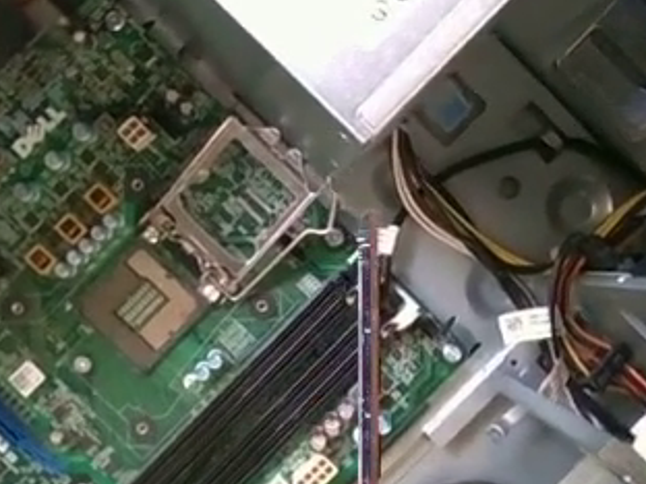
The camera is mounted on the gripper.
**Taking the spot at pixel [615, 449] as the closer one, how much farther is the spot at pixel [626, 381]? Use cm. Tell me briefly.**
Around 11.2 cm deeper.

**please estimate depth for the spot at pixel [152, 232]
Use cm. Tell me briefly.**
About 35.3 cm.

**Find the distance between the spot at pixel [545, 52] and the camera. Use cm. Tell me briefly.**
I'd estimate 34.1 cm.

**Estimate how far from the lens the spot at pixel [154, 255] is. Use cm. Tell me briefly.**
Roughly 35.3 cm from the viewpoint.

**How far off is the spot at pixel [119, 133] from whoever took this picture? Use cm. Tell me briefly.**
Close to 35.3 cm.

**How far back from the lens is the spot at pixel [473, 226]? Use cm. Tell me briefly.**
Somewhere near 36.1 cm.

